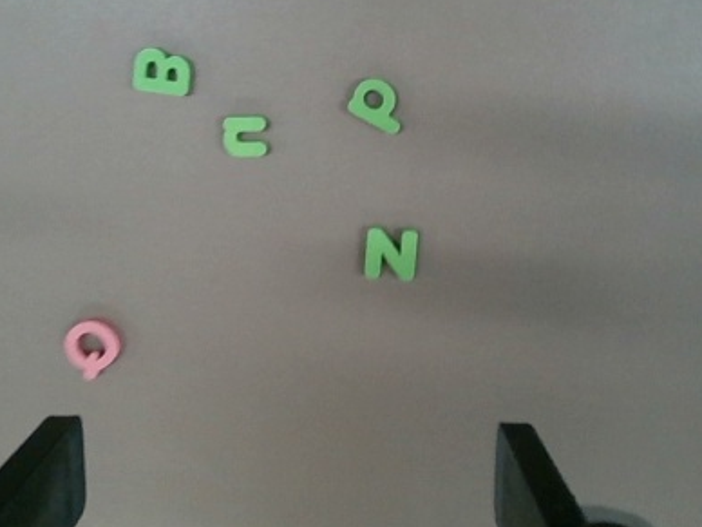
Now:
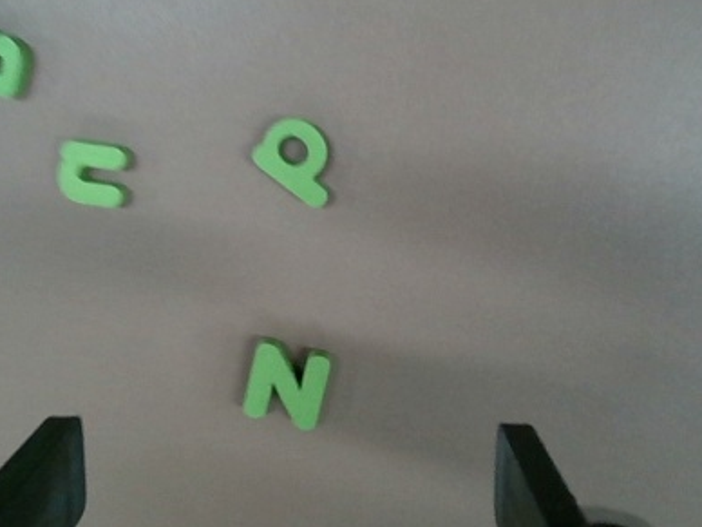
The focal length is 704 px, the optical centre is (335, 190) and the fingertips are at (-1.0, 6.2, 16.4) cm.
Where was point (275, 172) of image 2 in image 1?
[364, 115]
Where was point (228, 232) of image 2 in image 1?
[338, 160]
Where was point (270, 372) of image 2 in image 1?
[379, 246]
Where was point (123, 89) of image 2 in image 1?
[257, 78]
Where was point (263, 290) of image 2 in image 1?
[366, 195]
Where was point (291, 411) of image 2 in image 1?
[396, 270]
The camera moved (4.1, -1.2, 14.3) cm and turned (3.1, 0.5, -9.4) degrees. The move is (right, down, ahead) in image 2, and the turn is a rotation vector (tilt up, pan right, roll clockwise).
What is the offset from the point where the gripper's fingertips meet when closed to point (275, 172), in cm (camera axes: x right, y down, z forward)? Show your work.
In image 1: (364, 115)
Lens distortion: small
With the camera's turn undone = (364, 115) rotated by (-3.1, -0.5, 9.4) degrees = (366, 158)
Shift in x = 366 - 275 = 91 px
Pixels from centre = 366 - 335 = 31 px
Depth = (focal length * move right - pixels from centre * move ahead) / shift = (704 * 4.1 - 31 * 14.3) / 91 = (2886.4 - 443.3) / 91 = 2443.1 / 91 = 26.8 cm
Right of the camera = (x - centre x) * depth / focal length = (275 - 335) * 26.8 / 704 = -2.3 cm
Down from the camera = (y - centre y) * depth / focal length = (172 - 190) * 26.8 / 704 = -0.7 cm
Offset = (right, down, depth) - fingertips = (-2.3, -0.7, 26.8) - (-1.0, 6.2, 16.4) = (-1.3, -6.9, 10.4) cm
Would the fingertips close on that exact spot? no
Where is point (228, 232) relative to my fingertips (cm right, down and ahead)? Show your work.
In image 1: (338, 160)
Lens distortion: small
With the camera's turn undone = (338, 160) rotated by (-3.1, -0.5, 9.4) degrees = (334, 198)
Shift in x = 334 - 228 = 106 px
Pixels from centre = 334 - 335 = -1 px
Depth = (focal length * move right - pixels from centre * move ahead) / shift = (704 * 4.1 - (-1) * 14.3) / 106 = (2886.4 - (-14.3)) / 106 = 2900.7 / 106 = 27.4 cm
Right of the camera = (x - centre x) * depth / focal length = (228 - 335) * 27.4 / 704 = -4.2 cm
Down from the camera = (y - centre y) * depth / focal length = (232 - 190) * 27.4 / 704 = 1.6 cm
Offset = (right, down, depth) - fingertips = (-4.2, 1.6, 27.4) - (-1.0, 6.2, 16.4) = (-3.2, -4.6, 11.0) cm
Would the fingertips close on that exact spot? no
